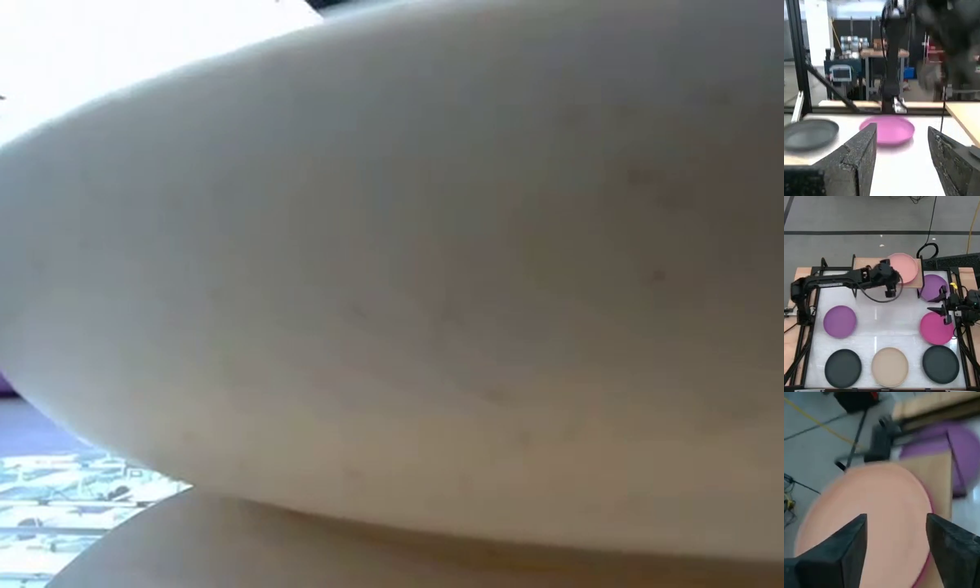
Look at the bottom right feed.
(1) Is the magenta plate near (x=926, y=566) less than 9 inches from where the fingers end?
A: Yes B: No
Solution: A
